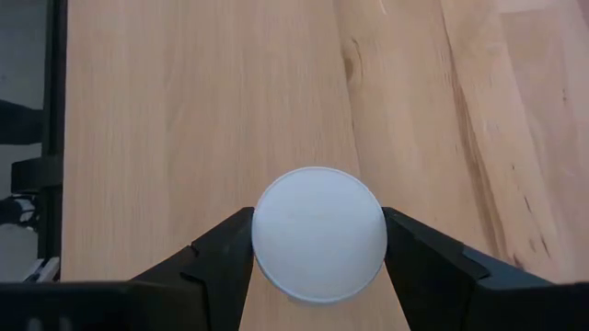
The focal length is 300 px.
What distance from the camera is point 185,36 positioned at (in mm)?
213

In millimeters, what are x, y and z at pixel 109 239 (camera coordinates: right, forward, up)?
(-118, 191, -46)

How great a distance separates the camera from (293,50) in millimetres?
208

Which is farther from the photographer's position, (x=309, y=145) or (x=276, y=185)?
(x=309, y=145)

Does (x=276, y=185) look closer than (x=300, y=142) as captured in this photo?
Yes

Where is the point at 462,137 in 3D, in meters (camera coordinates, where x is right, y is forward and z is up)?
(0.137, 0.238, 0.025)

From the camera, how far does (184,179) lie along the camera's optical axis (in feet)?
0.641

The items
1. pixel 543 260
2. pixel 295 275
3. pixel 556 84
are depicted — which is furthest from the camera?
pixel 556 84

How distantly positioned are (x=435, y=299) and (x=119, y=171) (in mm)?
198

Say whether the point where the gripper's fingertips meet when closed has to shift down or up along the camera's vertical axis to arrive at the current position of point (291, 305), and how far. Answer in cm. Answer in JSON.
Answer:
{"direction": "down", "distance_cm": 6.5}

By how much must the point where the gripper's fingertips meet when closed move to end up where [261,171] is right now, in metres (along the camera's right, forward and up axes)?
(-0.030, 0.085, 0.016)

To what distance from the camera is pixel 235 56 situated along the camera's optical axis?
0.686ft

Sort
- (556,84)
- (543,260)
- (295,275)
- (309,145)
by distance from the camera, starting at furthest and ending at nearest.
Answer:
(556,84), (543,260), (309,145), (295,275)

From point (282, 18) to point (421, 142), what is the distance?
142mm

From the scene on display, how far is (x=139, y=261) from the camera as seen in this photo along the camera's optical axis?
188mm

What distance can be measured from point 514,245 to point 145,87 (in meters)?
0.294

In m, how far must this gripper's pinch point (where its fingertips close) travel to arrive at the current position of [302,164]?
0.088

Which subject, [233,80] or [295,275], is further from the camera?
[233,80]

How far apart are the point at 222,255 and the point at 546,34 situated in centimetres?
32.5

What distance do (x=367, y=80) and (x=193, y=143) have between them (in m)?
0.149

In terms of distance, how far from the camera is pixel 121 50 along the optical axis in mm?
213

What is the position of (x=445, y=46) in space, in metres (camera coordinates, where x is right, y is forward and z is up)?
(0.131, 0.252, 0.104)

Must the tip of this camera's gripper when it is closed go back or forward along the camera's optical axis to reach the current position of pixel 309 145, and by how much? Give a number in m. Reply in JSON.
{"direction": "forward", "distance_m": 0.087}

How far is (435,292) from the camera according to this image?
0.071 metres

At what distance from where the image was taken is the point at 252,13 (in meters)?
0.214

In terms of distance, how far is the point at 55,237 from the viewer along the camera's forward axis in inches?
9.18
